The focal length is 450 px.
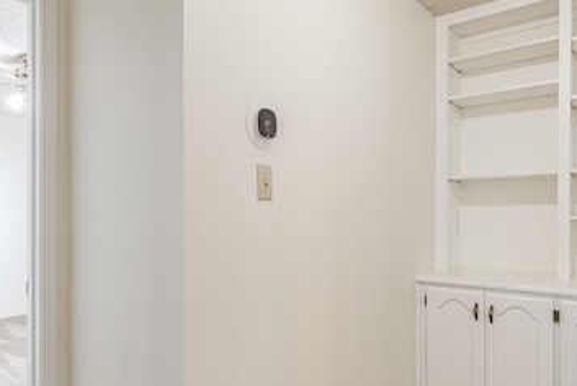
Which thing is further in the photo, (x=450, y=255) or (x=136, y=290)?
(x=450, y=255)

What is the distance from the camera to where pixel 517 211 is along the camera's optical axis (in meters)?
3.15

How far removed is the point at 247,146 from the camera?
1651mm

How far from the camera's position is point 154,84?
1507 mm

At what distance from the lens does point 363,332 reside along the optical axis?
2.29 metres

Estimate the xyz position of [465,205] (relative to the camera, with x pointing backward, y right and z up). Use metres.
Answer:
(-3.33, 1.19, -0.10)

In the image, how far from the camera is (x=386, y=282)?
2523 mm

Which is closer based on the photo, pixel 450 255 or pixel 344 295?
pixel 344 295

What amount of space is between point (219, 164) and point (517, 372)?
6.81 feet

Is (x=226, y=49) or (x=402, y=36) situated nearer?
(x=226, y=49)

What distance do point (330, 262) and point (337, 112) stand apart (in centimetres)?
70

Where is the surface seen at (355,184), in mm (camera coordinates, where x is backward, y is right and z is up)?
(-2288, 311, 38)

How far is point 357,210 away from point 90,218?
125 cm

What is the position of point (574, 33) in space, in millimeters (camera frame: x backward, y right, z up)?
(-2959, 1643, 922)

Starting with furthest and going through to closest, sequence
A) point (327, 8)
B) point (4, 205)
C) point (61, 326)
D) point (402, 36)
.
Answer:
1. point (4, 205)
2. point (402, 36)
3. point (327, 8)
4. point (61, 326)

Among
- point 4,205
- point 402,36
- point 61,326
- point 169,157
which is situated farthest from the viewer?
point 4,205

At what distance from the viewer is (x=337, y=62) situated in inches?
86.6

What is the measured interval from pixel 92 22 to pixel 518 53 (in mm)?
2563

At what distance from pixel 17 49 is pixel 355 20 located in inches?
108

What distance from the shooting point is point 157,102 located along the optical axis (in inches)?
58.6

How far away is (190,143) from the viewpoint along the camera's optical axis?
142cm

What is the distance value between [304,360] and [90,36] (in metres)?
1.58

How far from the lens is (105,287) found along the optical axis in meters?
1.64
